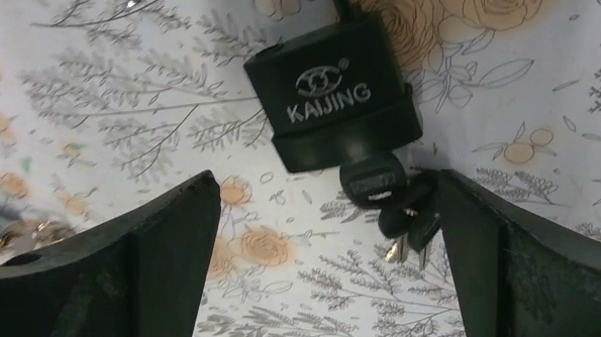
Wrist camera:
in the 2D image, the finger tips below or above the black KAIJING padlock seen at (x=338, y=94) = below
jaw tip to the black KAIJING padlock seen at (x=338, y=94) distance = 0.03 m
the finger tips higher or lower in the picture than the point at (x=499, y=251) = higher
